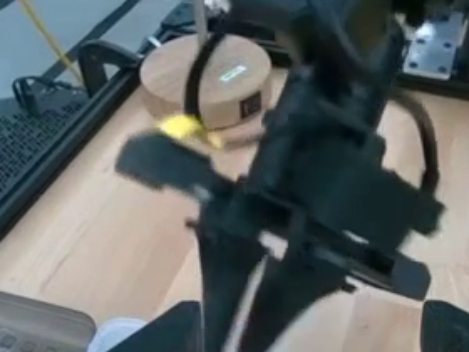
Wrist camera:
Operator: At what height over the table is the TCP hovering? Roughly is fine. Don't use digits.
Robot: twenty-five centimetres
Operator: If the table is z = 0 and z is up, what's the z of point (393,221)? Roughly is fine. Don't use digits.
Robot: seventeen centimetres
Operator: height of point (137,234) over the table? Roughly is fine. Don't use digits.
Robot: zero centimetres
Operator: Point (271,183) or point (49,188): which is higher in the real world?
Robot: point (271,183)
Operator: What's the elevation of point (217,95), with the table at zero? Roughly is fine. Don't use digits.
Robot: three centimetres
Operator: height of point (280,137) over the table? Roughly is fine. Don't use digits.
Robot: seventeen centimetres
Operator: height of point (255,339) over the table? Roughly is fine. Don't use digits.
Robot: ten centimetres
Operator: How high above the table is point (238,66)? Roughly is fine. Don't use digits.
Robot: three centimetres
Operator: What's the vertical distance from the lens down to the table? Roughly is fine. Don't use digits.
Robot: thirty-five centimetres
